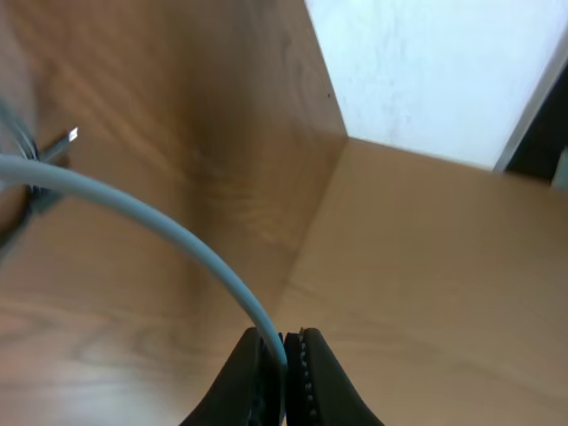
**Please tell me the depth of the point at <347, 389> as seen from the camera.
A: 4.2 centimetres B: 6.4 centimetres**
B

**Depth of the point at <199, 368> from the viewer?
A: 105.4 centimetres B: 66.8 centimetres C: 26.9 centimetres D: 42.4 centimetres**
B

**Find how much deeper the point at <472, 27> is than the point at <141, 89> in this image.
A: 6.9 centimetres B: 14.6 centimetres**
B

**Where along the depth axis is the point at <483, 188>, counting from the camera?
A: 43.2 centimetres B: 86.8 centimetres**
B

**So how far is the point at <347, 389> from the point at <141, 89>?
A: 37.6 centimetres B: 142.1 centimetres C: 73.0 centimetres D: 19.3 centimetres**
A

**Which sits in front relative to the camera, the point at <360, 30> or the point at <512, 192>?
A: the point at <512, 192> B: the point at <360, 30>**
B

